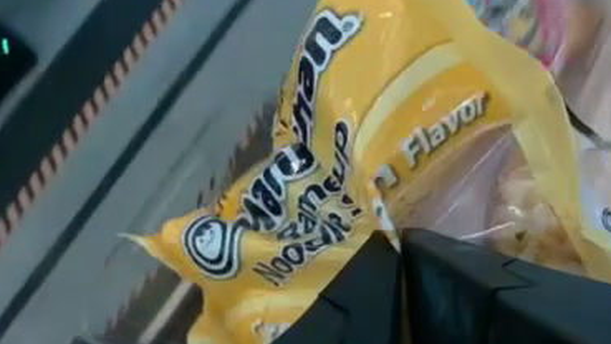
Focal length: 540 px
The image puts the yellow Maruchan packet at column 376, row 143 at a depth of 0.13m.
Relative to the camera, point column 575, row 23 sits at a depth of 0.32m.
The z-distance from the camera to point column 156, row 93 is 2.13m.
